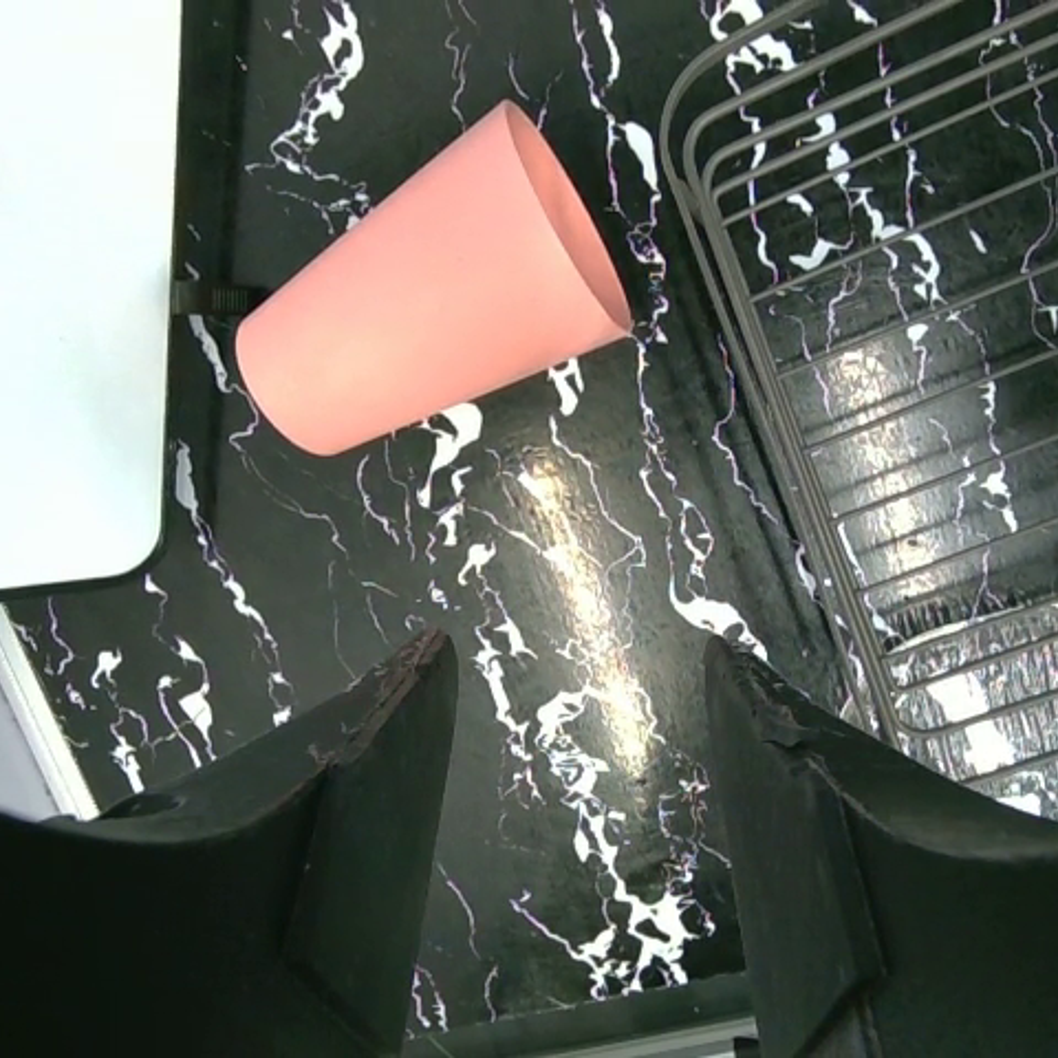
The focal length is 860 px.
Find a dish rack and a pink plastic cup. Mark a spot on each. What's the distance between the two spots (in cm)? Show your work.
Dish rack: pixel (990, 225), depth ~ 32.7 cm
Pink plastic cup: pixel (474, 281), depth ~ 27.3 cm
Offset across the image ~ 19.4 cm
Depth offset = 32.7 - 27.3 = 5.4 cm
Straight-line distance = sqrt(offset across the image**2 + depth offset**2) = sqrt(19.4**2 + 5.4**2) = 20.1 cm
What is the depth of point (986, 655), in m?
0.35
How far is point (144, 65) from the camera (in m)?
0.31
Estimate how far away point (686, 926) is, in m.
0.41
